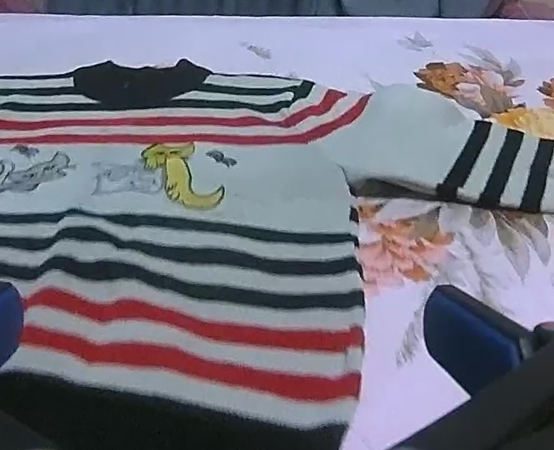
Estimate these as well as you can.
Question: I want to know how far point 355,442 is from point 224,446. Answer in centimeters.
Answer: 6.8

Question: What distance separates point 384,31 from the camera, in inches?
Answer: 34.0

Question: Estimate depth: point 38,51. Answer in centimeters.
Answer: 75.0

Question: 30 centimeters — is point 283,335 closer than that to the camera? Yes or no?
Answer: no

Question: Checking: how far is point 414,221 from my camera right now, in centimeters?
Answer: 49.0

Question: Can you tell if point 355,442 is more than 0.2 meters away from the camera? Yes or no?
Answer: yes

